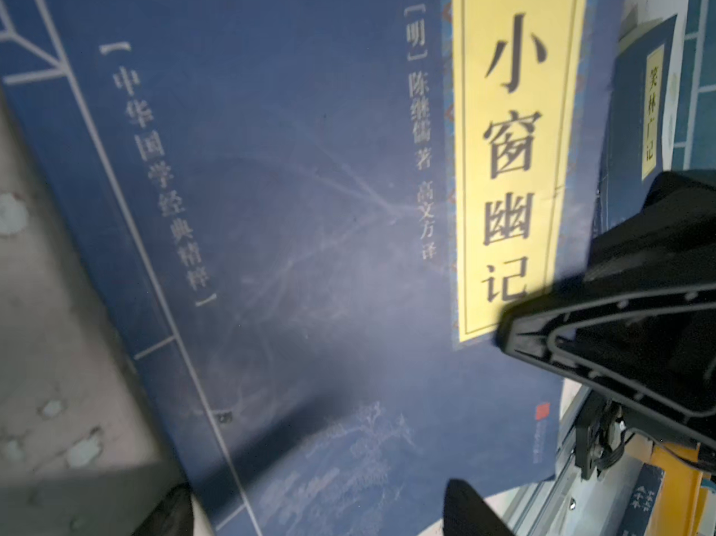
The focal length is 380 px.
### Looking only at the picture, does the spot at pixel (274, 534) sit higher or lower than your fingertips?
lower

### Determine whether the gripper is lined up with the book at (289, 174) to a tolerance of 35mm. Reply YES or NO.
NO

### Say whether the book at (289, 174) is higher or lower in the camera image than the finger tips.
higher

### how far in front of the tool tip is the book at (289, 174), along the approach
2.1cm

